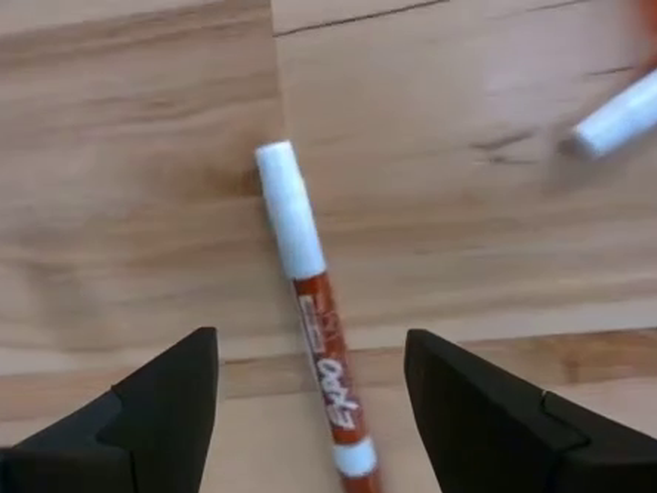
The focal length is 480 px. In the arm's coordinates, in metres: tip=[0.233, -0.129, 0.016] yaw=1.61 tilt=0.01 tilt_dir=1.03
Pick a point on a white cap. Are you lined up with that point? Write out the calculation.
White cap: pixel (292, 215)
Going straight down, the gripper lands at: (315, 329)
Offset right in the image ~ -0.006 m
Offset up in the image ~ 0.028 m
Image right, in the arm's axes = (cos(yaw), sin(yaw)) = (cos(1.61), sin(1.61)) = (-0.039, 0.999)
Image up, in the arm's axes = (-sin(yaw), cos(yaw)) = (-0.999, -0.039)
Move = offset right * image right + offset up * image up = -0.006 * (-0.039, 0.999) + 0.028 * (-0.999, -0.039) = (-0.028, -0.007) m
Target = tip + move = (0.233, -0.129) + (-0.028, -0.007) = (0.205, -0.136) m
Distance to move = sqrt((-0.028)**2 + (-0.007)**2) = 0.029 m
Lined up (within 0.02 m)? 0.029 >= 0.02, so no
